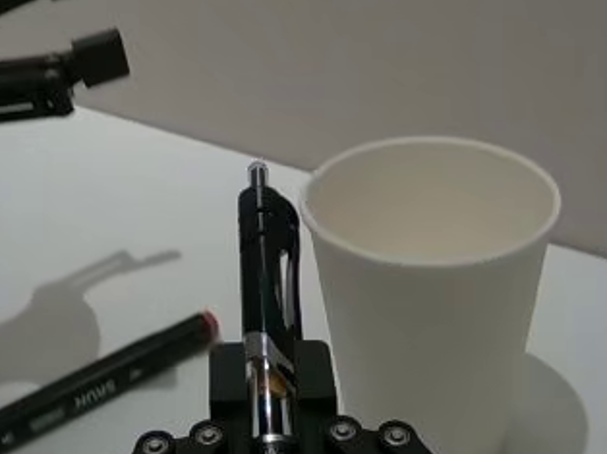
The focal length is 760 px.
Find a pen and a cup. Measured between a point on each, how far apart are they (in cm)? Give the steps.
Pen: at (93, 385), depth ≈ 34.2 cm
Cup: at (430, 227), depth ≈ 31.6 cm
Offset across the image ≈ 16.3 cm
Depth offset = 34.2 − 31.6 = 2.6 cm
Total distance = √(offset across the image² + depth offset²) = √(16.3² + 2.6²) = 16.5 cm
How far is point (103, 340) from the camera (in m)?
0.388
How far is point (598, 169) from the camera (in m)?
0.389
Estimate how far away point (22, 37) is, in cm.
70.7
